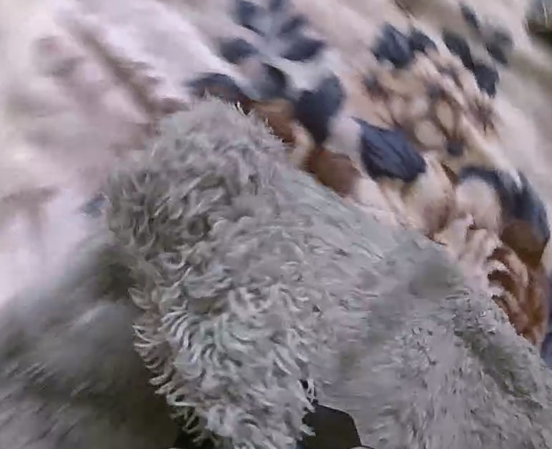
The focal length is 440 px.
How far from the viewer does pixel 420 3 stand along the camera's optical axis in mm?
269

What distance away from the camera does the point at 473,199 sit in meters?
0.248

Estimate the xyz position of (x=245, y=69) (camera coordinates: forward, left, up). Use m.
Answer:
(0.242, 0.017, 0.091)

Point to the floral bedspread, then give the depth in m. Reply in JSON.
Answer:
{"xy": [44, 23], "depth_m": 0.230}

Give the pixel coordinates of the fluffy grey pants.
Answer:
(258,274)

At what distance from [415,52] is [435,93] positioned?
0.031 meters

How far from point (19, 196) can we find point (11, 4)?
14.3 cm

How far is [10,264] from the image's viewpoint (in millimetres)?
204

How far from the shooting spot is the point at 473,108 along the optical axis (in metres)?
0.260

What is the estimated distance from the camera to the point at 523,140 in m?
0.263

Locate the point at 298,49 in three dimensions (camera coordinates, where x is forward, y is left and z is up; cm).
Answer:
(24.9, -1.4, 10.7)

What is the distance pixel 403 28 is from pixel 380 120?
0.250 ft

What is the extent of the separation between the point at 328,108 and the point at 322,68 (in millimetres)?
27

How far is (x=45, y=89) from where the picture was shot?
8.76 inches

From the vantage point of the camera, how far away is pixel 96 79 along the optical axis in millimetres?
228

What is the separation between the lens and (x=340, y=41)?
25.4cm
